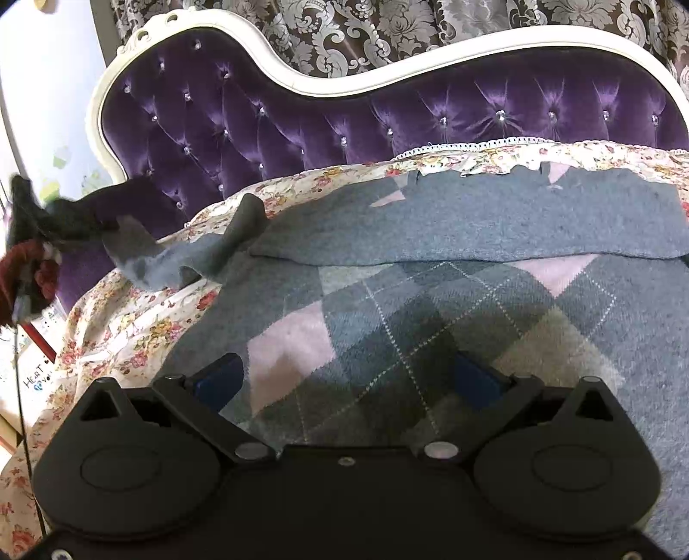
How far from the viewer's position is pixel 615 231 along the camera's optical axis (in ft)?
0.536

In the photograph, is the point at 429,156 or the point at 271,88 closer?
the point at 429,156

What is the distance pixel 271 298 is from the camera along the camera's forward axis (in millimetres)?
230

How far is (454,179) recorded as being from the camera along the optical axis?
0.323m

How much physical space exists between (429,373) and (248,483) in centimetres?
10.0

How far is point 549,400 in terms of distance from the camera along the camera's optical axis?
72 millimetres

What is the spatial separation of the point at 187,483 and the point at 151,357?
241 mm

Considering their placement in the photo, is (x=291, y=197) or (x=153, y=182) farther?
(x=153, y=182)

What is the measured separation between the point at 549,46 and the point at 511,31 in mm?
65

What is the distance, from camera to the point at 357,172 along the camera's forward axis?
44.4cm

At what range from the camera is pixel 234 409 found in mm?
154

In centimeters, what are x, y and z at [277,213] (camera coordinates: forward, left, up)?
(42.6, 9.7, 9.2)

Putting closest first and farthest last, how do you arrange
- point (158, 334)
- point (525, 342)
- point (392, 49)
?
point (525, 342) → point (158, 334) → point (392, 49)

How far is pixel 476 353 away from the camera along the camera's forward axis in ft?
0.427

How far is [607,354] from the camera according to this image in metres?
0.101

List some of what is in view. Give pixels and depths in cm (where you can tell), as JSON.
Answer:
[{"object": "grey argyle sweater", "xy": [430, 310], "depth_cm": 16.1}, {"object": "plain grey band", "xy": [473, 224]}, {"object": "floral bedspread", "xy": [142, 327], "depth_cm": 27.9}, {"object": "purple tufted headboard", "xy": [301, 120], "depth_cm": 55.3}]

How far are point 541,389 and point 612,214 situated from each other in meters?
0.201

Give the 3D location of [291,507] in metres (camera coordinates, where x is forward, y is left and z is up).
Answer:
(0.042, 0.009, -0.037)
